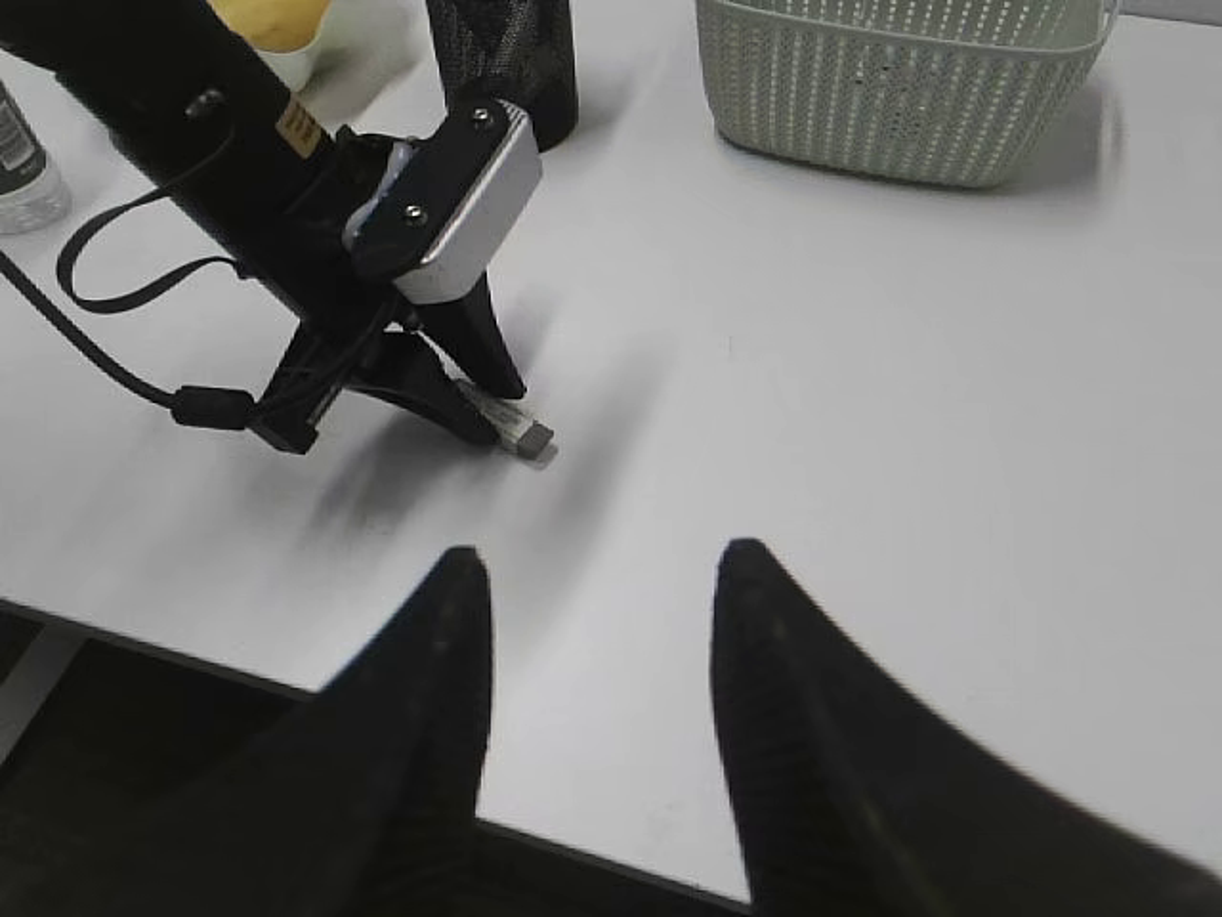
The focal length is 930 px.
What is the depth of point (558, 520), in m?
0.373
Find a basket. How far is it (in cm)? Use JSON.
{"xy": [913, 90], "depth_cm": 43.0}
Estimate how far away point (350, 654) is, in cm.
34.2
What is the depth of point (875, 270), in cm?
45.1
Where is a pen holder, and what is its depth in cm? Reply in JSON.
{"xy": [506, 48], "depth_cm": 46.4}
